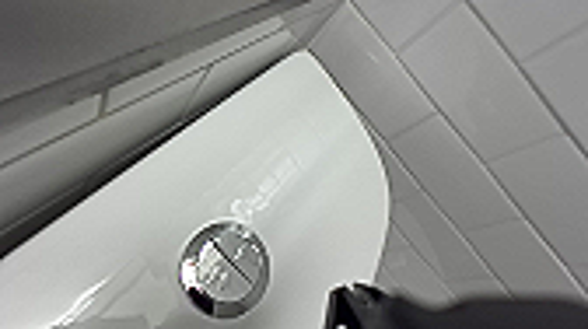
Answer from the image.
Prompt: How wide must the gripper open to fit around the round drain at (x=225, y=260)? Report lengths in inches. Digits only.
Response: 2.3

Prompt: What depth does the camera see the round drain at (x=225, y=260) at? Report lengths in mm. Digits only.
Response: 207

